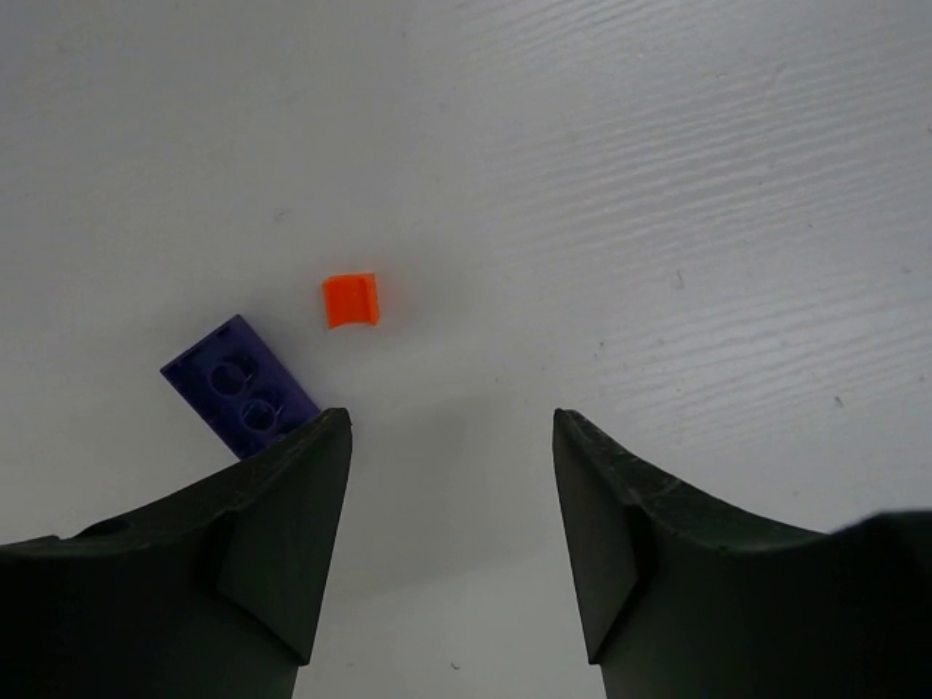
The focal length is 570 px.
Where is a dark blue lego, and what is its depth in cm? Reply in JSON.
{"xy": [227, 377], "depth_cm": 19.1}
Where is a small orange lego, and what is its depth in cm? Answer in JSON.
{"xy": [351, 299], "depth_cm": 19.0}
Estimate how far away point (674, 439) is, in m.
0.213
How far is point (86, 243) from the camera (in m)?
0.186
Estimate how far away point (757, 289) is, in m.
0.194
